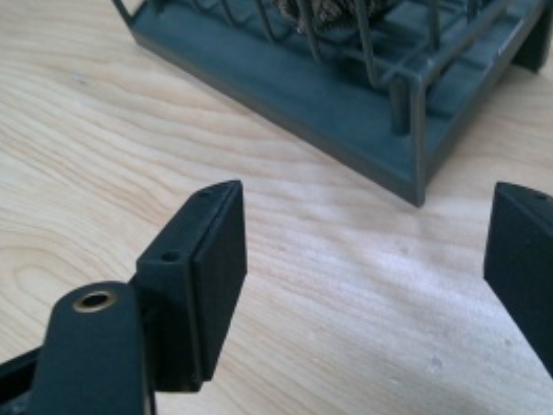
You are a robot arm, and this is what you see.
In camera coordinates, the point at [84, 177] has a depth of 24.1cm.
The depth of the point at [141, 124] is 25.3cm.
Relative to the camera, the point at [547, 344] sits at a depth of 7.6cm.
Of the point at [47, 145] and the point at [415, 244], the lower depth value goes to the point at [415, 244].
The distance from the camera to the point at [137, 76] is 28.3cm.
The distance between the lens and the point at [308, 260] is 17.3cm.
